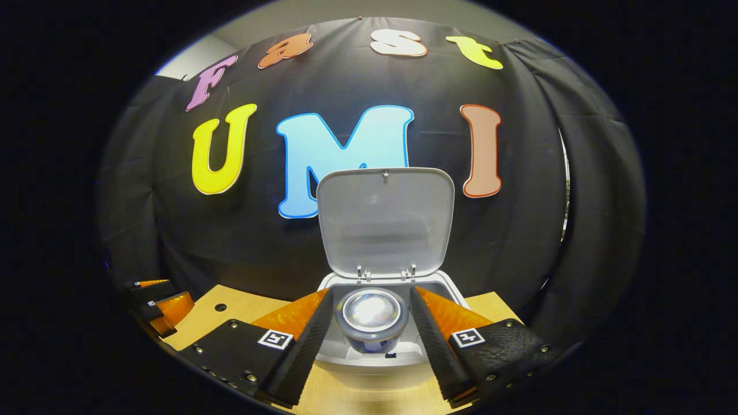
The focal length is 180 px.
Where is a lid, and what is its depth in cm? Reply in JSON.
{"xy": [385, 206], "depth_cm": 24.4}
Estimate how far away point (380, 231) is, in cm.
26.0
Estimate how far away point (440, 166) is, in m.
0.405
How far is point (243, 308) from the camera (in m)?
0.441
